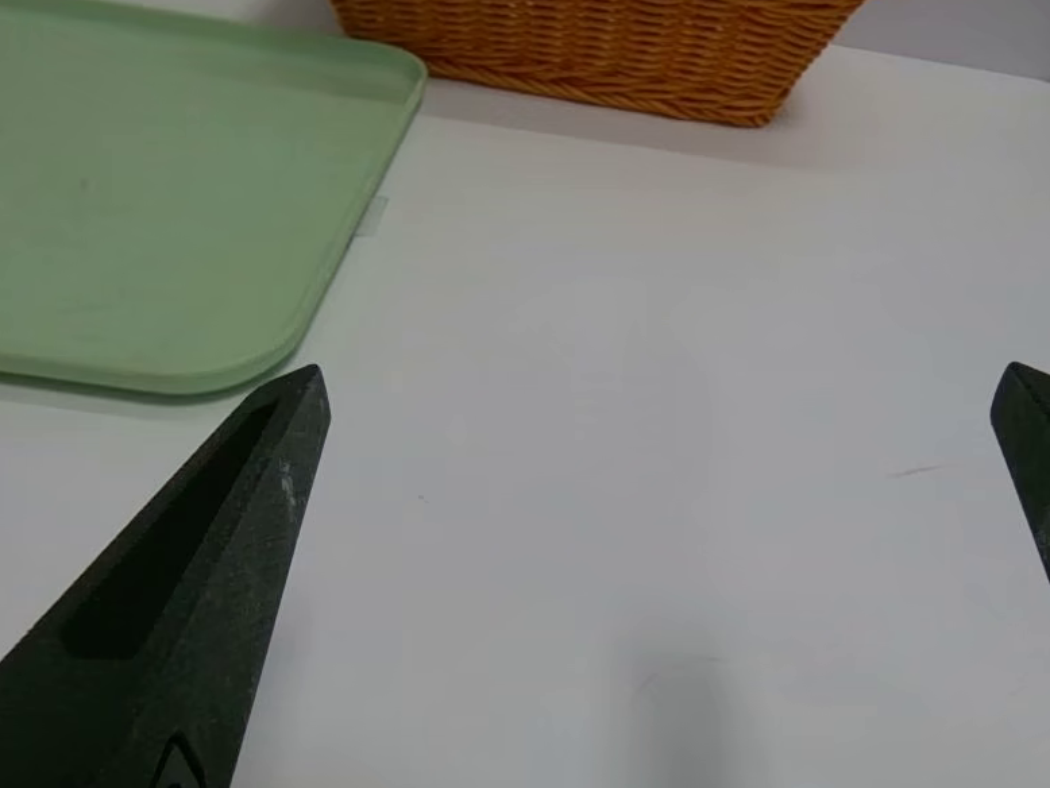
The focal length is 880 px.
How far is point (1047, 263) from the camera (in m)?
0.39
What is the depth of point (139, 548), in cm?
8.4
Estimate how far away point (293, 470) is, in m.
0.11
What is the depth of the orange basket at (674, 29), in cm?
42.9
